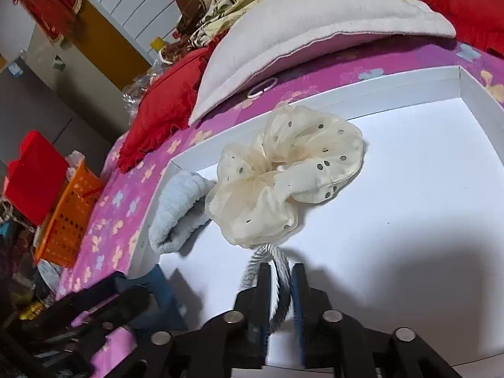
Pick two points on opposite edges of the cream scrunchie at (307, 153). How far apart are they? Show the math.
True size ≈ 12.4 cm
Opposite edges: (216, 223), (343, 119)
Apparent size = √((343 − 216)² + (223 − 119)²) = 164 px
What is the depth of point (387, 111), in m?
0.178
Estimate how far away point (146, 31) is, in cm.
77.7
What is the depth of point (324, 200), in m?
0.159
